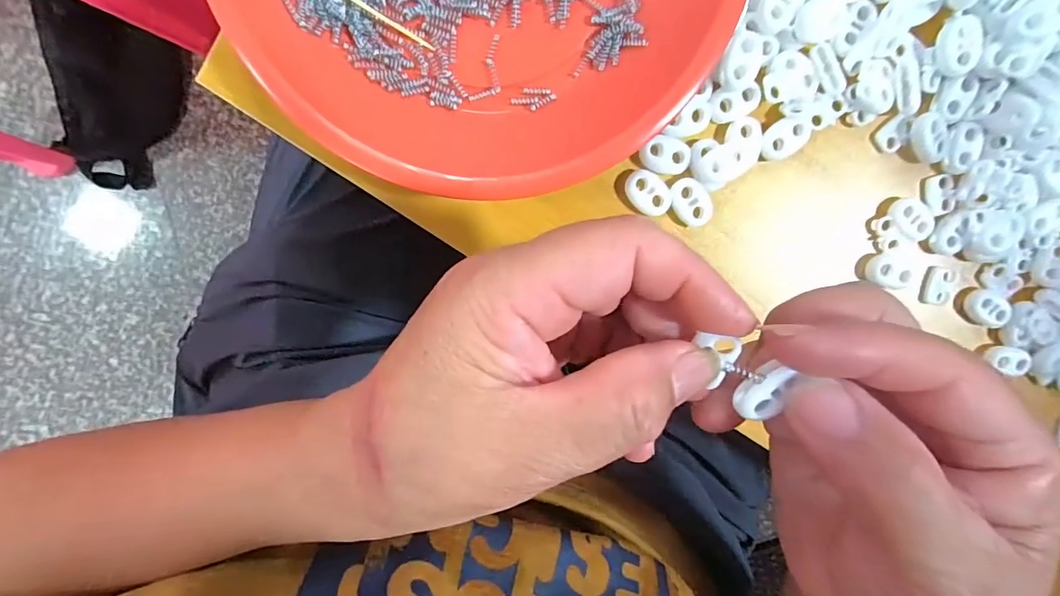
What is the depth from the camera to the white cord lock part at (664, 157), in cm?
19.3
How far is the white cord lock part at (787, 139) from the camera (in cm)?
19.6
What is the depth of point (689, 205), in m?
0.197
